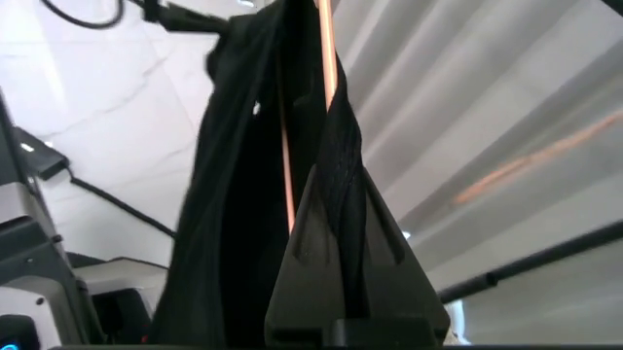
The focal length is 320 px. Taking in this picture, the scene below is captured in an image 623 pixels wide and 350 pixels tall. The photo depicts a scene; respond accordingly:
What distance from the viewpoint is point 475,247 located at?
112.9 cm

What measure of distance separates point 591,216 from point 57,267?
3.751ft

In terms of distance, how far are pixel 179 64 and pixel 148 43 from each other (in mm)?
180

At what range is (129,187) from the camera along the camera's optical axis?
1108 millimetres

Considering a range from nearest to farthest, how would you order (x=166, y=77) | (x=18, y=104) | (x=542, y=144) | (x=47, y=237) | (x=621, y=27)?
(x=47, y=237) < (x=621, y=27) < (x=542, y=144) < (x=18, y=104) < (x=166, y=77)

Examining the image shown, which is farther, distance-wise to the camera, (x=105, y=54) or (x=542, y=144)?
(x=105, y=54)

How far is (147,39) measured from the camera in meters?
1.487

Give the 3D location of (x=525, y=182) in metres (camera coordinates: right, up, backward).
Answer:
(0.651, -0.020, -0.938)

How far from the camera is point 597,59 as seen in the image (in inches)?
28.51

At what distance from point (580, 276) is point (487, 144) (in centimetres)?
46.4

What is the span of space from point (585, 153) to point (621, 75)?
0.195 m

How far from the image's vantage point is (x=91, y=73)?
4.181 feet

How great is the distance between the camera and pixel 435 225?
1.244m

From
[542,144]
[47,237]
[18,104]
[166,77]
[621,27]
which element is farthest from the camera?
[166,77]

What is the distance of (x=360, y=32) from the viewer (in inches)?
49.31

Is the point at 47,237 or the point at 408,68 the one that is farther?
the point at 408,68

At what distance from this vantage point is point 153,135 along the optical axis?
1245 mm

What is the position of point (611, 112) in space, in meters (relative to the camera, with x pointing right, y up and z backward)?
(0.716, 0.150, -0.733)

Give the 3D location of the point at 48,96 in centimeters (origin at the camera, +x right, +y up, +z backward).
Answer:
(-96.9, 29.3, -115.1)

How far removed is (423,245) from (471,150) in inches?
18.41

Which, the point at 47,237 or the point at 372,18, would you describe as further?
the point at 372,18

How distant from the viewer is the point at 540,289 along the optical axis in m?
1.009

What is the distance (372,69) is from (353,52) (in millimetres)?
110
